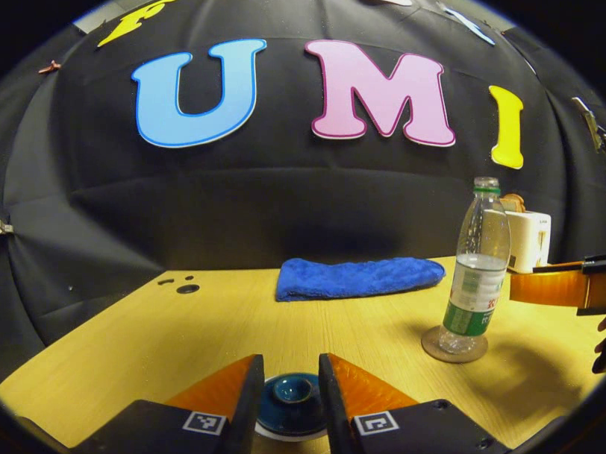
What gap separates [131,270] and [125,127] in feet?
1.494

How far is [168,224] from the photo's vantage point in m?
0.515

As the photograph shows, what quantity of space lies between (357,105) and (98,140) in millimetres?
640

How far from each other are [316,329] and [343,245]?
272 millimetres

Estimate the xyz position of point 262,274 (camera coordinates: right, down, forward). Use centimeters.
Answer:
(-10.2, 13.6, 57.6)

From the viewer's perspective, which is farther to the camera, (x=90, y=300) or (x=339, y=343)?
(x=90, y=300)

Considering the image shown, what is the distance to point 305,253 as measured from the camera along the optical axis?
0.557m

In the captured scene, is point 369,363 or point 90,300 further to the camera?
point 90,300

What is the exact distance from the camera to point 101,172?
0.431m

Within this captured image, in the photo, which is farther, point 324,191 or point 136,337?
point 324,191

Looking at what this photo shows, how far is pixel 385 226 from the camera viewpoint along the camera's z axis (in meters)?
0.530

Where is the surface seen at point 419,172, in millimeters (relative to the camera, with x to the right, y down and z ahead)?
(266, -145, 484)

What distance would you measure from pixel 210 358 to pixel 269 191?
37.9cm

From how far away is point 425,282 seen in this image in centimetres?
40.7

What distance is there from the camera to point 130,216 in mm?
490

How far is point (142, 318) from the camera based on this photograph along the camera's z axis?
32.9 cm

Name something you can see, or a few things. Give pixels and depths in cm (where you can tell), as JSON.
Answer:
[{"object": "wooden table", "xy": [166, 347], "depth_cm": 25.1}, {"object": "white teacup", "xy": [291, 435]}, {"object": "dark blue teacup lid", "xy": [291, 405]}, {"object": "bottle", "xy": [475, 273], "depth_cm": 18.9}, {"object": "folded blue towel", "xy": [360, 276], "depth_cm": 47.6}]

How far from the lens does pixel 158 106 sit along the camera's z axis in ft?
1.320
